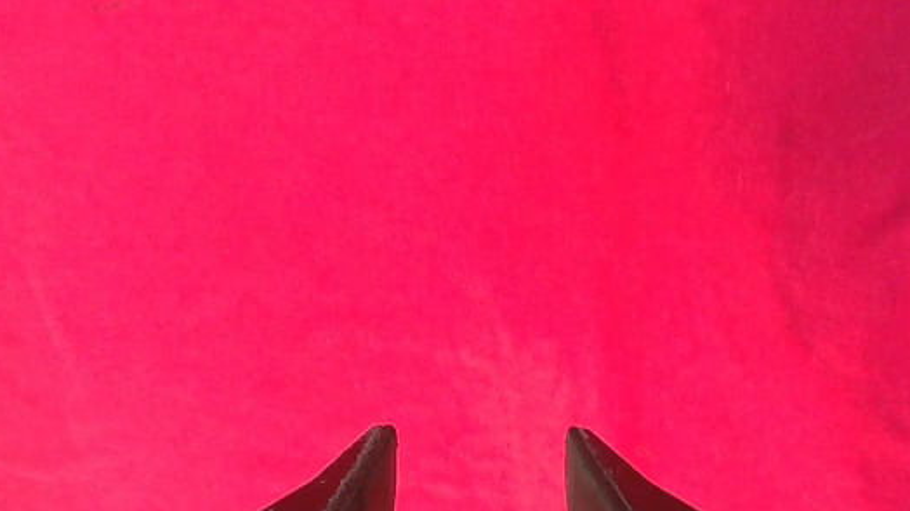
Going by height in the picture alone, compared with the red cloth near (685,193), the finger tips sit lower.
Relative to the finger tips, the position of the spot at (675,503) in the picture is lower.
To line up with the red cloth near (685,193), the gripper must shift right.
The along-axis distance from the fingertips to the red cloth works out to 8.6 centimetres.
